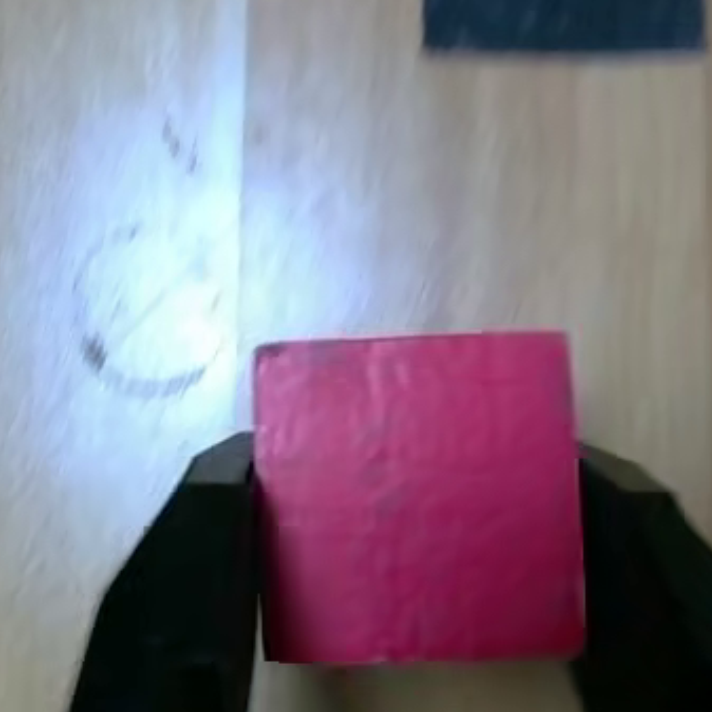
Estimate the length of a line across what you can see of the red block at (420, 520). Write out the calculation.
Real span ≈ 4.1 cm
Endpoints: (417, 336), (424, 661)
Apparent span = √((424 - 417)² + (661 - 336)²) = 325 px
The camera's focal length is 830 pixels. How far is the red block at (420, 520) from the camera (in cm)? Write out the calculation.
Depth = focal length · real span / apparent span = 830 · 4.1 / 325 = 10.5 cm
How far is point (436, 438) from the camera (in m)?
0.105
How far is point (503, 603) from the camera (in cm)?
10.3
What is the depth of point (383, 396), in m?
0.106
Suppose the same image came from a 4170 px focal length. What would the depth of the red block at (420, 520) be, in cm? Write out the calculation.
Depth = focal length · real span / apparent span = 4170 · 4.1 / 325 = 52.6 cm
